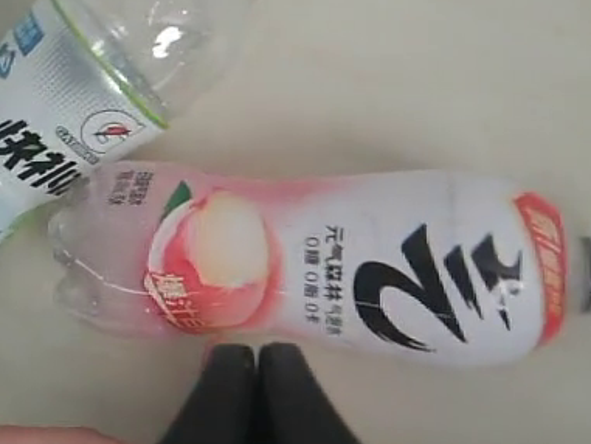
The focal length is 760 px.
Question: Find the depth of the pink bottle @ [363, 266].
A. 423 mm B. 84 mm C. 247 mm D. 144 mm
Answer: C.

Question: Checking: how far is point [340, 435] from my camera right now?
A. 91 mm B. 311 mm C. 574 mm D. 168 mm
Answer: A.

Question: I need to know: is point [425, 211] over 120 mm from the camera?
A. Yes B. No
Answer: A.

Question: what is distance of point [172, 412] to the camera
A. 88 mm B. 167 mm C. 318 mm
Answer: C.

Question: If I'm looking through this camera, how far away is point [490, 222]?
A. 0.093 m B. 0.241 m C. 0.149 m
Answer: B.

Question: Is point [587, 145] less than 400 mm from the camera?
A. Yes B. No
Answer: A.

